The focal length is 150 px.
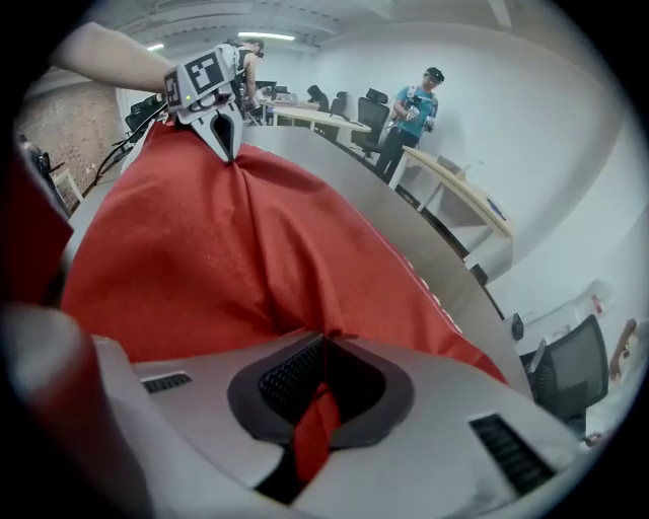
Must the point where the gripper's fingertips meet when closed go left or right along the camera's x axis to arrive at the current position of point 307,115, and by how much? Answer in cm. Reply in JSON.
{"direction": "left", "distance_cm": 14.6}

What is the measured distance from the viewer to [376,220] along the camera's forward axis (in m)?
0.222

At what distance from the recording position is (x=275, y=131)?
45.5 cm

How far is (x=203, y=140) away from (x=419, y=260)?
1.245 ft

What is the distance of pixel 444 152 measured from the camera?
1.346m

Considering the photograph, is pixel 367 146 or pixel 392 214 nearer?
pixel 392 214

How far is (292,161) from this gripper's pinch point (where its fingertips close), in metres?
0.324

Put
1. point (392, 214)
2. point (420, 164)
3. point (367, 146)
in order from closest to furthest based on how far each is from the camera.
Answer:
point (392, 214), point (420, 164), point (367, 146)

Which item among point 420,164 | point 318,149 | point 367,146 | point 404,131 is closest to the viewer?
point 318,149

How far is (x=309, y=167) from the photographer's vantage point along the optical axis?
0.950 feet

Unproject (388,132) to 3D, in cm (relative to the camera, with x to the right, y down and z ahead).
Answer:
(71.4, -138.6, 137.5)

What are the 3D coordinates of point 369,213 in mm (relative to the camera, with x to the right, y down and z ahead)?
(69, -65, 228)

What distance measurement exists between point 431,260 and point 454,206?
2009mm

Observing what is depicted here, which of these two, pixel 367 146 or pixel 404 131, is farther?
pixel 367 146

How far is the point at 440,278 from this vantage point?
17.8 centimetres

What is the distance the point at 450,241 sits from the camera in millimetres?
1652

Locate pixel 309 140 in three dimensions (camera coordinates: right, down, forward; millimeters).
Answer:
(-51, -375, 430)

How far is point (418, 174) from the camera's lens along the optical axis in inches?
69.55

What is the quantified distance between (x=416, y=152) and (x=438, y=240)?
1.156 metres

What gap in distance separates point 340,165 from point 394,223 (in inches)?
7.97

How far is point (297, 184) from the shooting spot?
215 millimetres

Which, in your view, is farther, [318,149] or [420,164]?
[420,164]

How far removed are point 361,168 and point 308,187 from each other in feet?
0.676

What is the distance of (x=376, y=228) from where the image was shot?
20.9 cm

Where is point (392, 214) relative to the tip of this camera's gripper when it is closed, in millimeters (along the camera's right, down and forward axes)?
(122, -123, 138)

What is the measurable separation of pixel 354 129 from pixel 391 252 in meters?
1.344
